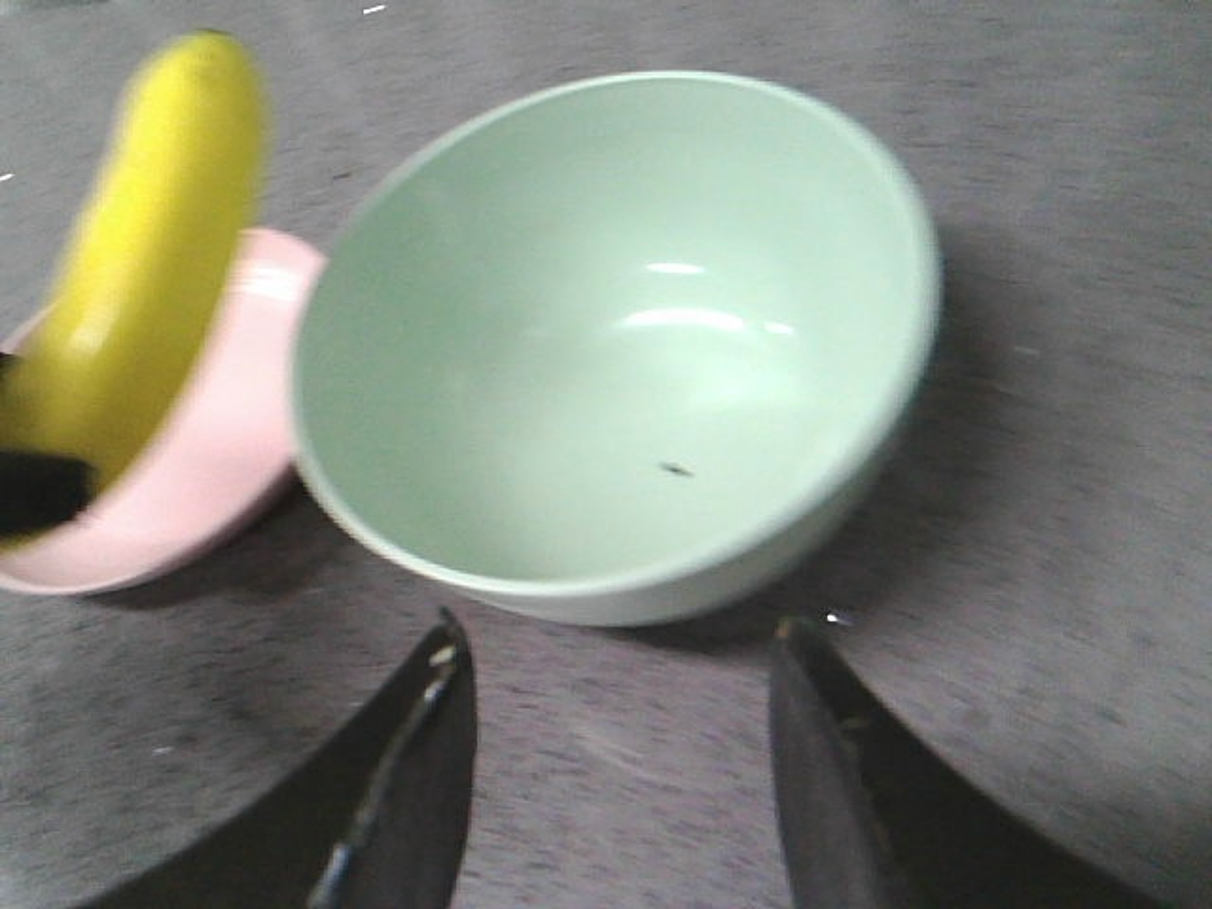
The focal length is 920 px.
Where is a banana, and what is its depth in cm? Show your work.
Location: (89, 389)
Edge pixels: (62, 454), (238, 42)
Apparent size = sqrt((238 - 62)**2 + (454 - 42)**2) = 448 px
Actual size ~ 12.4 cm
Distance from the camera = focal length * actual size / apparent size = 920 * 12.4 / 448 = 25.5 cm
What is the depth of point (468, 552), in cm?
29.5
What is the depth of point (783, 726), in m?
0.104
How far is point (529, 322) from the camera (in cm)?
35.7
